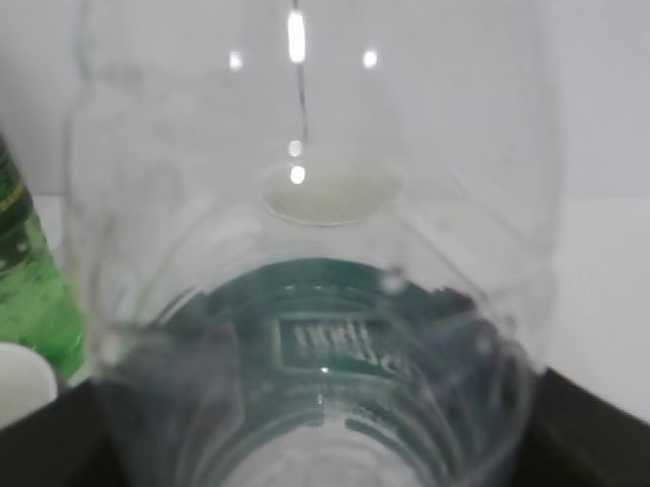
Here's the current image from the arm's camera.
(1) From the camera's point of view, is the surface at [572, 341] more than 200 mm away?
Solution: yes
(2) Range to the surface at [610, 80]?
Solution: Close to 327 mm.
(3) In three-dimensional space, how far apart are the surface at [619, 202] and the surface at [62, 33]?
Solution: Roughly 410 mm.
